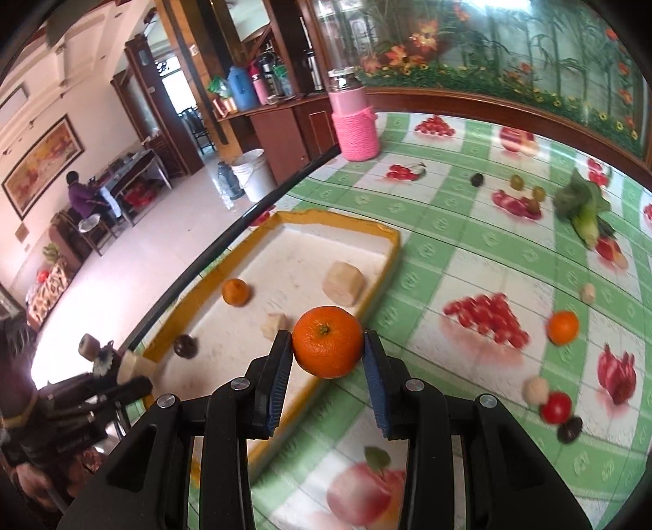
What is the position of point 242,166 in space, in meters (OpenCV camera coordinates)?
(-0.621, -0.803, 1.717)

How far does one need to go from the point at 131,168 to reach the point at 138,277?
177.1 cm

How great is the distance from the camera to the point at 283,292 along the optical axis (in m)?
0.286

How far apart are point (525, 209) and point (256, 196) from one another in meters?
1.937

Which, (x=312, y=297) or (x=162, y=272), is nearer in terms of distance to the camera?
(x=312, y=297)

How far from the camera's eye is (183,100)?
2.919 metres

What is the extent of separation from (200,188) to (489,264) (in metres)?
3.130

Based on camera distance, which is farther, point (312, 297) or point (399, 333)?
point (312, 297)

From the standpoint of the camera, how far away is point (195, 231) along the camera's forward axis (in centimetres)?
200.1

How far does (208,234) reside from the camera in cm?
189.0

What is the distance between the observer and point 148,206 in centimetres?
295.7

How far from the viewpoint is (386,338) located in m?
0.221

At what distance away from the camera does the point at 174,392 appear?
22.5 centimetres

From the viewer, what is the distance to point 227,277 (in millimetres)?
308

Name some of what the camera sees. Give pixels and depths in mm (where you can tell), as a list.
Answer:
- pink-sleeved jar [355,122]: 386 mm
- dark fruit [569,431]
- beige ball [535,389]
- red tomato [554,405]

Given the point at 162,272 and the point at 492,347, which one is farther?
the point at 162,272

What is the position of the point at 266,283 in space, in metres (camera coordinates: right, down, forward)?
(-0.070, 0.014, 0.300)

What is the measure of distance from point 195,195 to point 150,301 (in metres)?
1.524
